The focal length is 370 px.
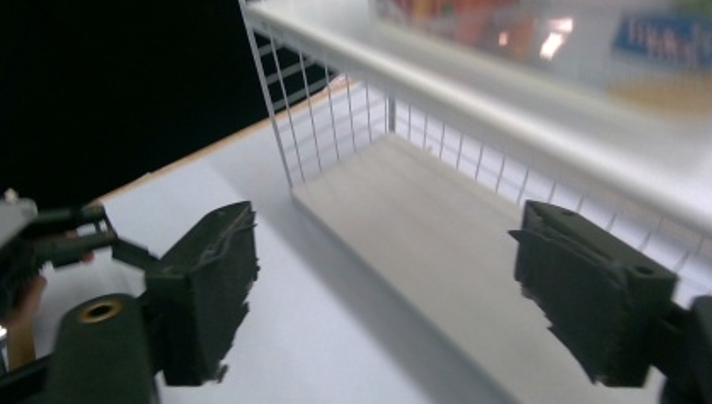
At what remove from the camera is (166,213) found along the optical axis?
0.415 meters

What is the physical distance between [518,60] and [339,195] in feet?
0.826

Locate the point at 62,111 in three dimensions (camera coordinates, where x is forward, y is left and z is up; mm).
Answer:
(992, 795, 244)

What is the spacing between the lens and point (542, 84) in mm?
159

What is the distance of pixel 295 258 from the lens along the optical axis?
1.178 feet

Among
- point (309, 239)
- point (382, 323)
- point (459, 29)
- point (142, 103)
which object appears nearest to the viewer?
point (459, 29)

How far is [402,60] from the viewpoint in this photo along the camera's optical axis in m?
0.192

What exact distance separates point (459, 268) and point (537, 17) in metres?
0.215

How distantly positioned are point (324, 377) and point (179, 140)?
1143 mm

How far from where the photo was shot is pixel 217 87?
117.7 centimetres

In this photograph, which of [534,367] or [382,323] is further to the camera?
[382,323]

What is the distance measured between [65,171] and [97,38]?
39.6cm

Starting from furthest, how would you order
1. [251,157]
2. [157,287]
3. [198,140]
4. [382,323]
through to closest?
[198,140] > [251,157] > [382,323] > [157,287]

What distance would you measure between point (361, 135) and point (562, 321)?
0.400m

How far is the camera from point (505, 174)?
408 mm

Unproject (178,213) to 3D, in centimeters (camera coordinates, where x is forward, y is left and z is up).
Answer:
(41.4, 20.0, -1.3)

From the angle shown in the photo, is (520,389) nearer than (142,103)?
Yes

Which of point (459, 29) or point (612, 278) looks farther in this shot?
point (459, 29)

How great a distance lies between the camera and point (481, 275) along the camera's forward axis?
0.312 meters

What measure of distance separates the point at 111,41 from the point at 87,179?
1.390 ft

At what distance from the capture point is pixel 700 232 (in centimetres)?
10.9

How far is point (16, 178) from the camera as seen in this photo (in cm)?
99.6

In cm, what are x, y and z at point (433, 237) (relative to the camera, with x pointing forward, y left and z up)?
(34.3, -7.2, -3.3)
